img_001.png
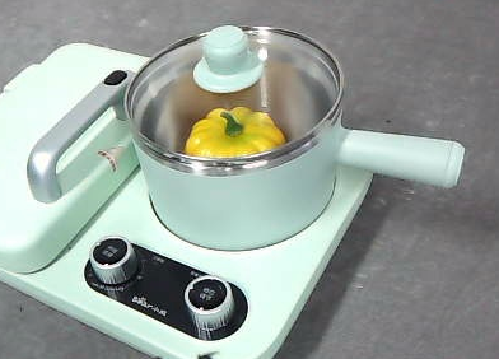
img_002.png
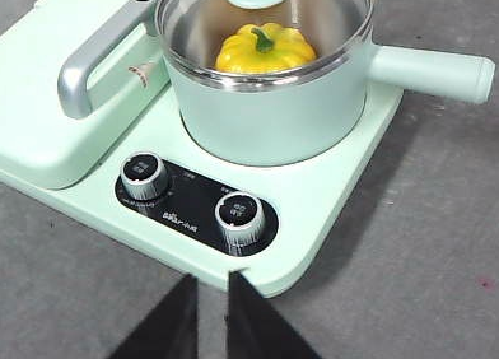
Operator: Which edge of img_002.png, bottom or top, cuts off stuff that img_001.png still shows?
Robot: top
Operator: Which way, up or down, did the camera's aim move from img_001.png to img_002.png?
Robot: down
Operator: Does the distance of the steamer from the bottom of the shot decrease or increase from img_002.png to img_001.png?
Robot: decrease
